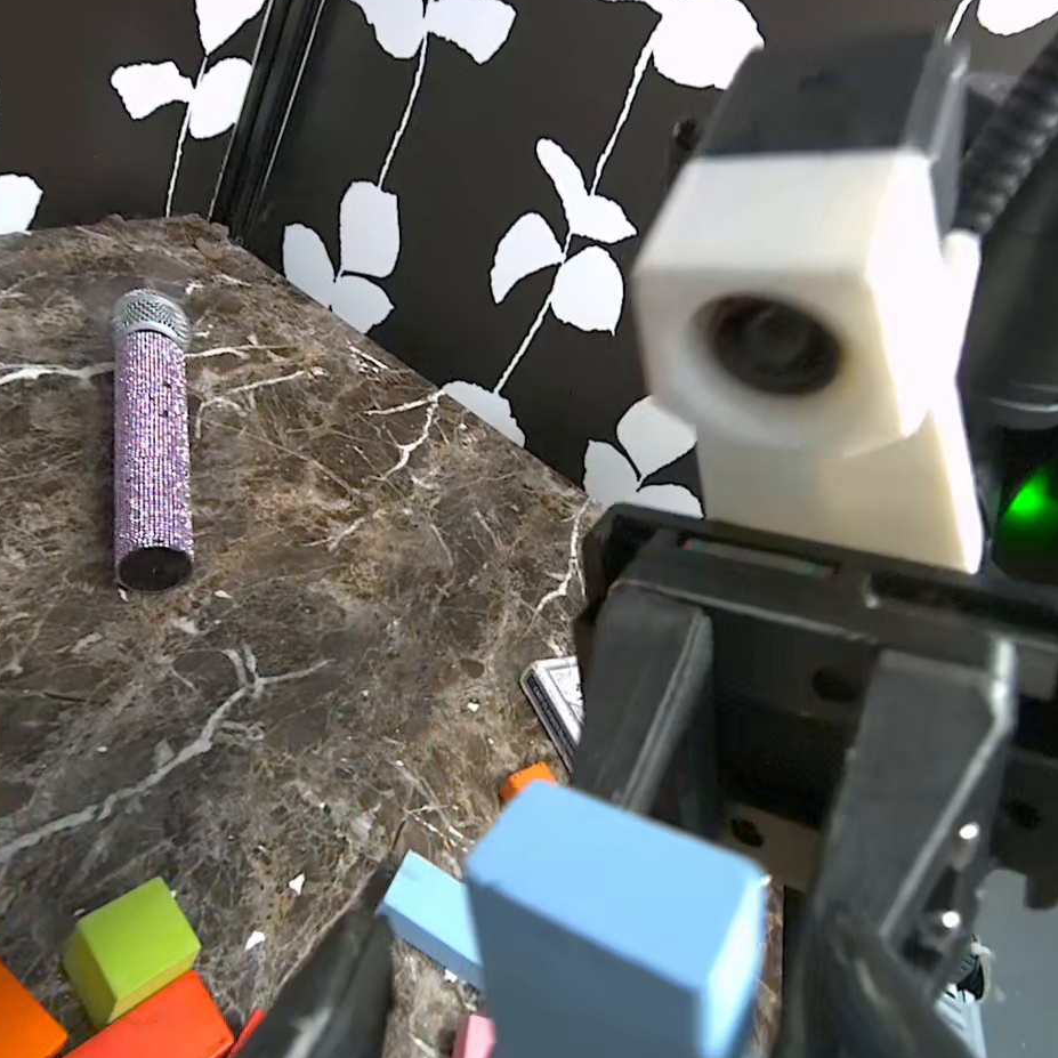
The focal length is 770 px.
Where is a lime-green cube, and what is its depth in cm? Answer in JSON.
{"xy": [129, 947], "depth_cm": 26.8}
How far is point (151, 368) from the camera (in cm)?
48.8
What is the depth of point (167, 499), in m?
0.420
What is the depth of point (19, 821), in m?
0.305
